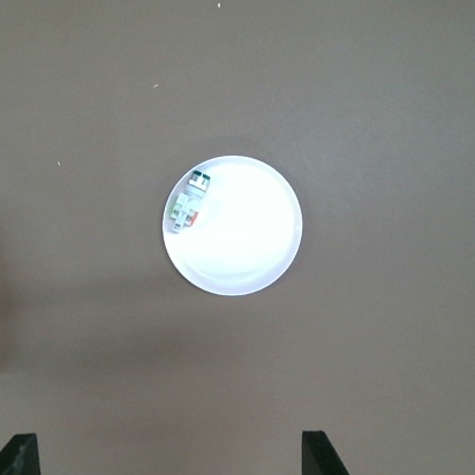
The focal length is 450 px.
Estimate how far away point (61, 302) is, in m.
0.64
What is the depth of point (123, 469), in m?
0.67
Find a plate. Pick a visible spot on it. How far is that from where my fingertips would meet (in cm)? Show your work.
Where the fingertips would meet: pixel (170, 441), depth ≈ 16.4 cm
Plate: pixel (241, 242), depth ≈ 60.5 cm
Forward = object depth − fingertip depth = 60.5 − 16.4 = 44.1 cm
Right of the fingertips ≈ 6.7 cm
Down from the fingertips ≈ -10.8 cm
Distance = √(forward² + right² + down²) = √(44.1² + 6.7² + (-10.8)²) = 45.9 cm
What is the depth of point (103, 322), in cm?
63.8
